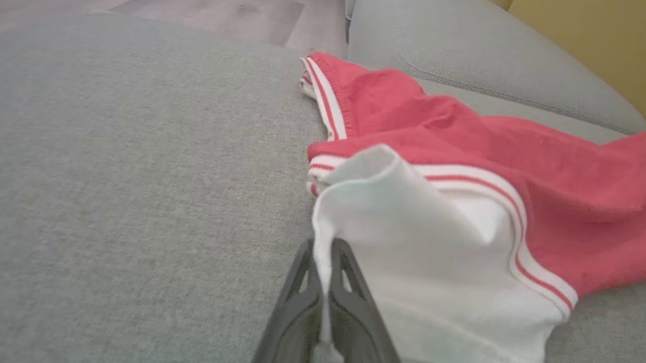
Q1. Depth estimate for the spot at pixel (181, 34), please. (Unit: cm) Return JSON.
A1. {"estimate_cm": 35.9}

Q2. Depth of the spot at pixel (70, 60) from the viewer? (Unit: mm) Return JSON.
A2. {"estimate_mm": 268}

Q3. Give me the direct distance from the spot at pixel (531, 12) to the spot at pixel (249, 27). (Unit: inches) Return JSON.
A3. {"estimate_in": 45.4}

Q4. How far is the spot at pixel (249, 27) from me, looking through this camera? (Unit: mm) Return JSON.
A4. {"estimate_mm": 1621}

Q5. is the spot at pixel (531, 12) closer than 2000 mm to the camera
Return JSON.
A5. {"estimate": true}

